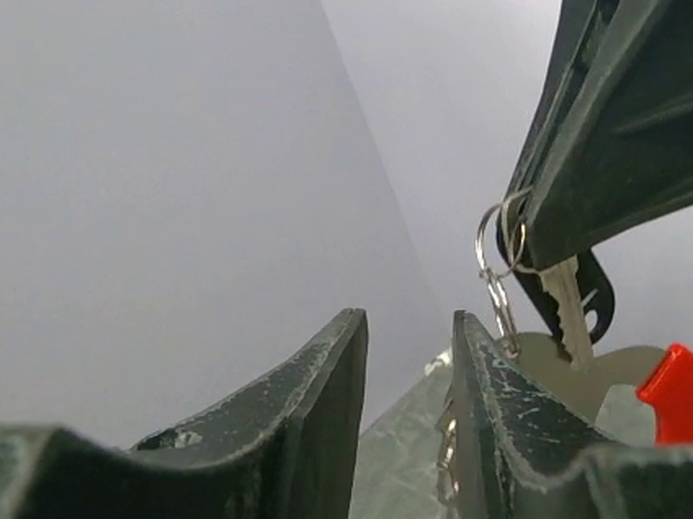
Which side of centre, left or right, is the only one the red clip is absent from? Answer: left
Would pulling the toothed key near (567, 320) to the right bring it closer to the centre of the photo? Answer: no
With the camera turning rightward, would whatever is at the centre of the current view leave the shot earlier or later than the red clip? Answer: earlier
